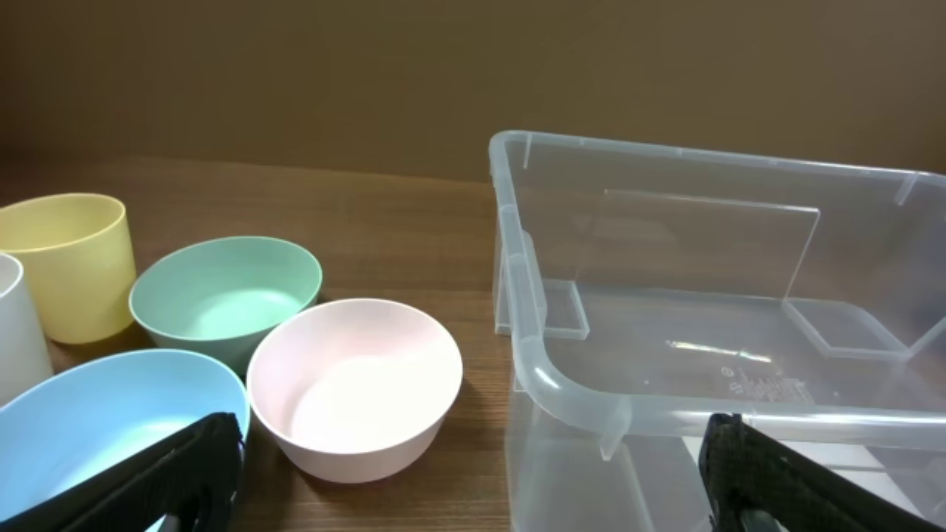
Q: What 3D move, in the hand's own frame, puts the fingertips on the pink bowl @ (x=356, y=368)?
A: left by 7.8 centimeters / down by 13.1 centimeters / forward by 18.8 centimeters
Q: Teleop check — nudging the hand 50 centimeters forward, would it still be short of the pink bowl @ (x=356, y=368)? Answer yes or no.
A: no
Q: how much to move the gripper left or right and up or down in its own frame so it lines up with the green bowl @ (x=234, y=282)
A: left by 18.8 centimeters / down by 10.4 centimeters
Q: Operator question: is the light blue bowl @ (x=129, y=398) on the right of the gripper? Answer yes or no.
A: no
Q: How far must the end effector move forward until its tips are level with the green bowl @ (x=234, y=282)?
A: about 26.0 centimeters
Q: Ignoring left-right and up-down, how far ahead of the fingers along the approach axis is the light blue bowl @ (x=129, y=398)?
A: about 13.4 centimeters
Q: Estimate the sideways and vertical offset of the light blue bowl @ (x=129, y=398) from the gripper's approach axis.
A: left by 19.1 centimeters / down by 11.0 centimeters
